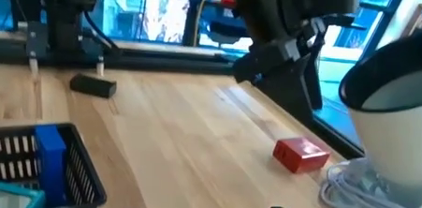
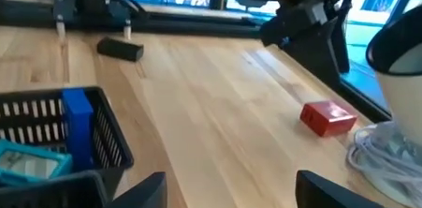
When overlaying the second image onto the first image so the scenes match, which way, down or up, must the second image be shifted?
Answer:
Down.
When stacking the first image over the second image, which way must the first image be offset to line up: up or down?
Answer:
Up.
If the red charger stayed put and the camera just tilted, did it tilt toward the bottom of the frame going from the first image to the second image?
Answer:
Yes.
